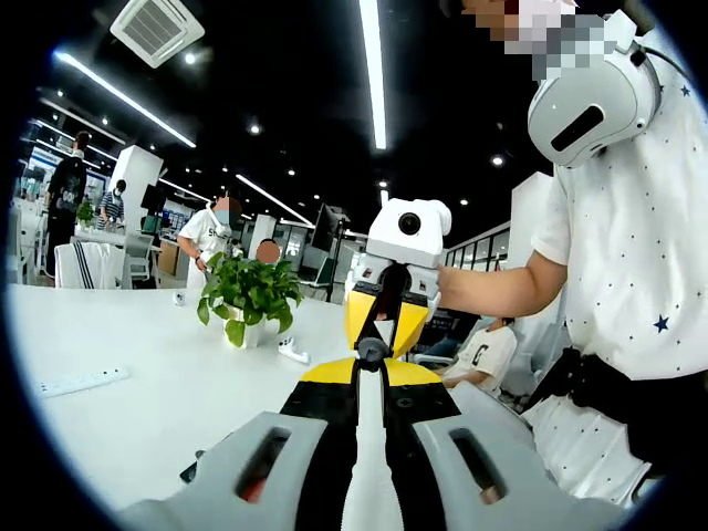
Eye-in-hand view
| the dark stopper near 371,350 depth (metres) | 0.12 |
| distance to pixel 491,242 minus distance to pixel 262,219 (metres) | -1.40 |
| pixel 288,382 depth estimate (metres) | 0.51 |
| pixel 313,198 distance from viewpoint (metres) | 5.26 |
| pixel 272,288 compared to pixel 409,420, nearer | pixel 409,420 |
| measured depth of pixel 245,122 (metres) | 2.67 |
